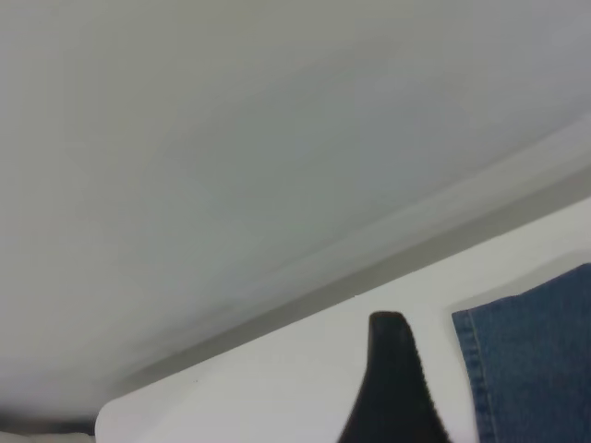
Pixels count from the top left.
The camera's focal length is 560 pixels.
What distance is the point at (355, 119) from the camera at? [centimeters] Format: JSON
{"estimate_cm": 44.0}

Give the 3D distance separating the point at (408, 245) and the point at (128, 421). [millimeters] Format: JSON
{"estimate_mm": 381}

